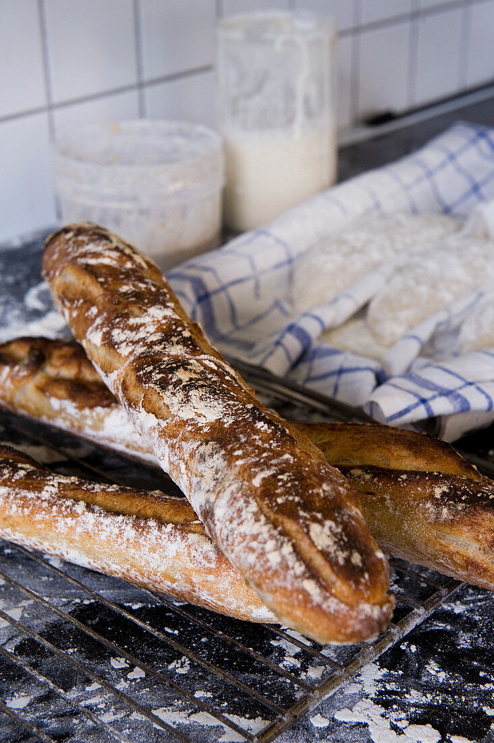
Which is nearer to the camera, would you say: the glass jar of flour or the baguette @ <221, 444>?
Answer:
Should be the baguette.
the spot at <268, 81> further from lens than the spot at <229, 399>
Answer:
Yes
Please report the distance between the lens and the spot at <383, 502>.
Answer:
Looks like 28.7 inches.
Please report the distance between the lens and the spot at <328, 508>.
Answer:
Around 25.5 inches.
